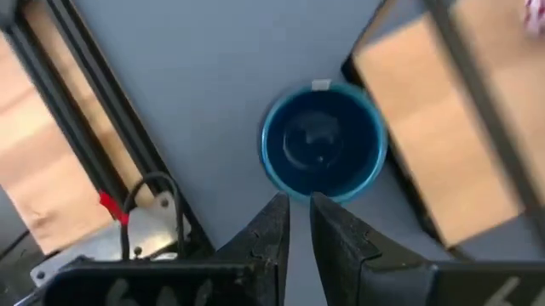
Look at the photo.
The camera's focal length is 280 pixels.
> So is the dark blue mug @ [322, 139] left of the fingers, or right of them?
Right
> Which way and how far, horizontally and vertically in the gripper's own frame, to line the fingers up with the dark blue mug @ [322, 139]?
Right 3.9 centimeters, down 2.8 centimeters
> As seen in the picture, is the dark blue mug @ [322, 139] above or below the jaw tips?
Above
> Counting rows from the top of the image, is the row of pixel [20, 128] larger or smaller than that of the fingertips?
Smaller
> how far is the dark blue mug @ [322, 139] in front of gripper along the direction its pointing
18.1 centimeters
